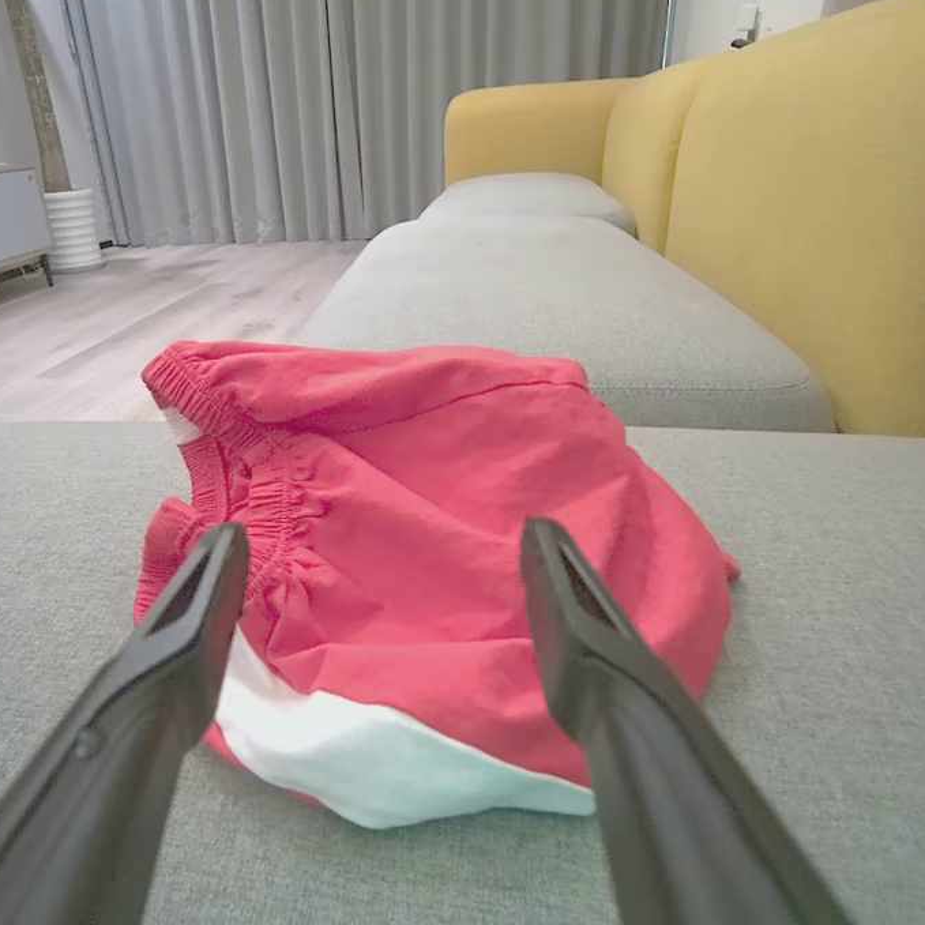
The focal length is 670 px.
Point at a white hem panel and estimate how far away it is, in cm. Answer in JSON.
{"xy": [375, 760], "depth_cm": 18.2}
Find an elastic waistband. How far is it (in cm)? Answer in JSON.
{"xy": [217, 457], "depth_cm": 29.3}
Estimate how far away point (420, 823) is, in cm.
19.1
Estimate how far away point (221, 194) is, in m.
3.65
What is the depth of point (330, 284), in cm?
263.8
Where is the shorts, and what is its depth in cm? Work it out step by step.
Location: (428, 545)
Edges: (431, 820), (443, 348)
Size in the image = sqrt((443 - 431)^2 + (820 - 348)^2) = 472 px
Real size: about 16.6 cm
Distance from the camera = focal length * real size / size in the image = 670 * 16.6 / 472 = 23.6 cm
